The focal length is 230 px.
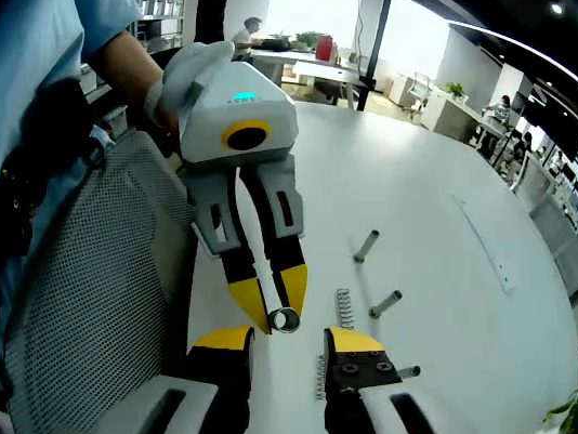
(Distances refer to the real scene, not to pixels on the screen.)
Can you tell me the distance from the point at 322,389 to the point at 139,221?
28.0cm

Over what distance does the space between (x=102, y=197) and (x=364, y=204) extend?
1.296 feet

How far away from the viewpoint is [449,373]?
0.200 m

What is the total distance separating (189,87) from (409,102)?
4.554 meters

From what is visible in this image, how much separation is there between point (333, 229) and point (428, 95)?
13.084 feet

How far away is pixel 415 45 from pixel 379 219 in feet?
15.166

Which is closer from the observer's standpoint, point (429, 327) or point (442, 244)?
point (429, 327)

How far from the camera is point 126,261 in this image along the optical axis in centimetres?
20.2

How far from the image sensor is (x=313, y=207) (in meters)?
0.371

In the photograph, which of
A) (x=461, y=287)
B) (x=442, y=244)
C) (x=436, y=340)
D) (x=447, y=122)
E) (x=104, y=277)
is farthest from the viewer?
(x=447, y=122)

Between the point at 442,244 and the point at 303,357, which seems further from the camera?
the point at 442,244

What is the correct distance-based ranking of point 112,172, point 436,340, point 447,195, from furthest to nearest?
point 447,195 > point 436,340 > point 112,172

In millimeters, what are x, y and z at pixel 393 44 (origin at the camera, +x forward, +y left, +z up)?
(3016, -1947, 3177)

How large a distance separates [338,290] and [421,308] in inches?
5.22

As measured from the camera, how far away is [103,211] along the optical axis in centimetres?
18.1

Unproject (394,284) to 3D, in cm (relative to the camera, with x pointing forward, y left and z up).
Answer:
(29.2, -15.0, -9.5)

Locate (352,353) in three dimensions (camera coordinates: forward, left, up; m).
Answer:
(0.078, -0.026, -0.055)

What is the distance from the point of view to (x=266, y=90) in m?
0.107

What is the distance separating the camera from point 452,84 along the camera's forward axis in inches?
101.25

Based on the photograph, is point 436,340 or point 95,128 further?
point 436,340

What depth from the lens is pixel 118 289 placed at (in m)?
0.182

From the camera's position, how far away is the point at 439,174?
1.809 ft

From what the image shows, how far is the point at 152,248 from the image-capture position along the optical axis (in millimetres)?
246
